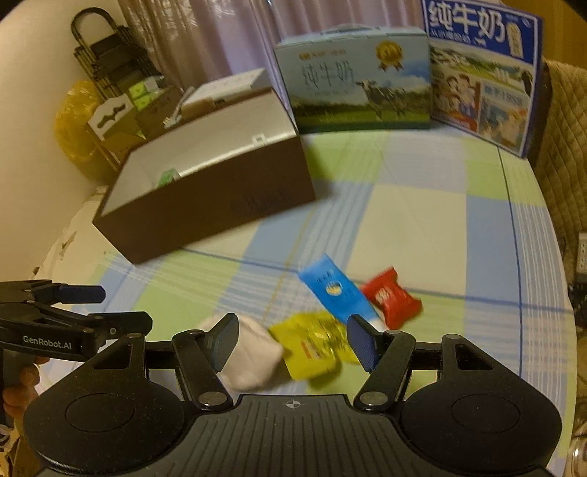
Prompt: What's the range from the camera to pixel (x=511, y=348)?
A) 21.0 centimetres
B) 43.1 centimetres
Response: A) 21.0 centimetres

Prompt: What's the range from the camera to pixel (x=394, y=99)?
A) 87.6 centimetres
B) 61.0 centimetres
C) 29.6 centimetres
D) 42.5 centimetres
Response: D) 42.5 centimetres

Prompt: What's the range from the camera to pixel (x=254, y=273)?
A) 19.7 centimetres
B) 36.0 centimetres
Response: B) 36.0 centimetres

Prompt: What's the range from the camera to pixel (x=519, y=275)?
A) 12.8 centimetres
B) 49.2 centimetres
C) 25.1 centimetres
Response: C) 25.1 centimetres

